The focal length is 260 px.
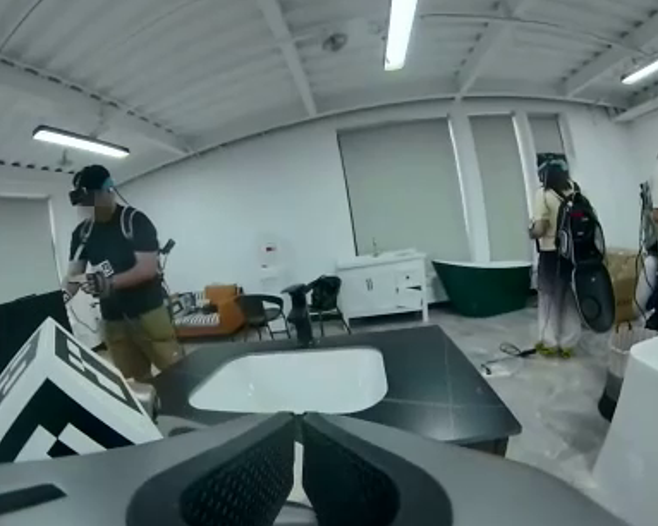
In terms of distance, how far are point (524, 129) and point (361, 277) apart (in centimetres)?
323.2

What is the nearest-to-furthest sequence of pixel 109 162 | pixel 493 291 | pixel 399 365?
pixel 399 365 → pixel 493 291 → pixel 109 162

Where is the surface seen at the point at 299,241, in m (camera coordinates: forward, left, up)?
(3.451, 0.388, 0.290)

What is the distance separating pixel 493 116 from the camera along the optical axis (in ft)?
10.493

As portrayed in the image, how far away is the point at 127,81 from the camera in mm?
1755

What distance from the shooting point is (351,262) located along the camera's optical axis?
2983 millimetres

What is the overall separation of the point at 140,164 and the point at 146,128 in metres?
1.233

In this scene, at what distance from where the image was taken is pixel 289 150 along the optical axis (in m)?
3.369

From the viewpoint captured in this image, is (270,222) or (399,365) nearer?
(399,365)

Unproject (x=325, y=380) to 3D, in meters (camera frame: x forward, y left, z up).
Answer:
(0.625, 0.006, -0.301)

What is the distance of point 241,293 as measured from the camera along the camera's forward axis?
354.8 cm

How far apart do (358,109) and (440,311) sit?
9.381ft

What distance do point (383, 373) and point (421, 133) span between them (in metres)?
3.639

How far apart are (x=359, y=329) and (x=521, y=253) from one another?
2.598 meters

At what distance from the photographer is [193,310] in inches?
128.47

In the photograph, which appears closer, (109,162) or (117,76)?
(117,76)

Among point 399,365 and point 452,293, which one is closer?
point 399,365

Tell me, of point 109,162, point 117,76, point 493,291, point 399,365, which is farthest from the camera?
point 109,162

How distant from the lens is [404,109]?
3.243 metres

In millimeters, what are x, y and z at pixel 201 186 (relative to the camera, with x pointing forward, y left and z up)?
(3471, 1831, 1142)

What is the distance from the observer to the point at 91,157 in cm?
274.2

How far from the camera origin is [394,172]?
3.394 meters

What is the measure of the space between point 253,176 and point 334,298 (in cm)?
204.5
